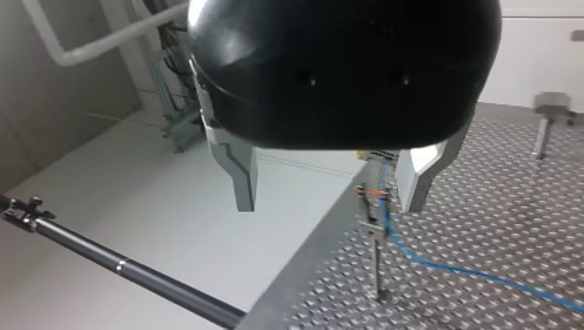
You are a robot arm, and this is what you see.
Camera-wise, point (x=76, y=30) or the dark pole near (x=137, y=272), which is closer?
The closer one is the dark pole near (x=137, y=272).
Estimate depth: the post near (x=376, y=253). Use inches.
It's 18.3 inches away.
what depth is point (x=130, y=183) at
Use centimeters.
It's roughly 211.3 centimeters from the lens.
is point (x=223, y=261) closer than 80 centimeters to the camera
no
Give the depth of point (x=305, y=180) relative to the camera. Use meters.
The camera is 1.890 meters from point (x=305, y=180).
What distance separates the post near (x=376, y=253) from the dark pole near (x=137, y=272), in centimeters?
I'd say 38.3 centimeters.
